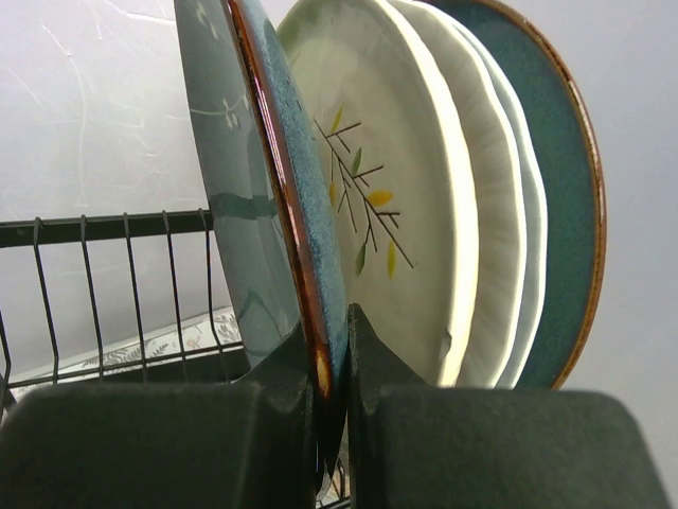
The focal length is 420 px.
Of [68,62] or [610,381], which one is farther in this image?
[610,381]

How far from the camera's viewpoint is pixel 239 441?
0.033 metres

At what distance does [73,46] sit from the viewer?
12.23 inches

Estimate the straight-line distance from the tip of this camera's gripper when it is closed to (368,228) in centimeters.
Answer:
3.4

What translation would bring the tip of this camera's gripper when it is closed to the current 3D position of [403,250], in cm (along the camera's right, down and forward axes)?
(2.2, -2.2, -1.3)

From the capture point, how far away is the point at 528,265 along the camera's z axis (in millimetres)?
123

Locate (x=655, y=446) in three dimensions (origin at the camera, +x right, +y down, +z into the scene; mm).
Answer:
(329, 195, 429)

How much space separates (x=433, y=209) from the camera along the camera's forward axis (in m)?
0.118

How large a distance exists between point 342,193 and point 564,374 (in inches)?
4.18

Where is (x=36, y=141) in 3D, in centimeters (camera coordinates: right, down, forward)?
(-24.6, -9.5, 33.4)

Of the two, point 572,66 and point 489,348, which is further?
point 572,66

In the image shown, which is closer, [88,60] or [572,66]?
[88,60]

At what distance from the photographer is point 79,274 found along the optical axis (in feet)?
1.402

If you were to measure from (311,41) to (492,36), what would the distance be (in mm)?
77

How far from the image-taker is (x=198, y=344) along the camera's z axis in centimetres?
48.8

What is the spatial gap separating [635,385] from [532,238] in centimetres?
42.5

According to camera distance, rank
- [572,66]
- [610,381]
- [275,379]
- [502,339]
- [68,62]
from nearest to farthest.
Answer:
1. [275,379]
2. [502,339]
3. [68,62]
4. [572,66]
5. [610,381]

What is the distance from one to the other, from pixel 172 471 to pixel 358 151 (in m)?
0.141

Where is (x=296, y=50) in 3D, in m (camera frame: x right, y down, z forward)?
(-0.020, -0.099, 0.195)

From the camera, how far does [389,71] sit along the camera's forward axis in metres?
0.132

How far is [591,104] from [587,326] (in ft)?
1.184

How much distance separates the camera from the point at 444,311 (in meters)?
0.115

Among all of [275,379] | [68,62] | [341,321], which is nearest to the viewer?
[275,379]

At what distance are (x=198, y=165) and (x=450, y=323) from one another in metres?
0.376

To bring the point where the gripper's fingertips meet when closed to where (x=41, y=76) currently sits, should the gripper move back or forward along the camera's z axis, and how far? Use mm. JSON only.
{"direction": "forward", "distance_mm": 162}

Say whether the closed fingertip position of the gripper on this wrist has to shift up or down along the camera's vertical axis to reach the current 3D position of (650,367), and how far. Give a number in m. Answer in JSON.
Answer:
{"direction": "down", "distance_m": 0.090}

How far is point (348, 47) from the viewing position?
15.5 cm
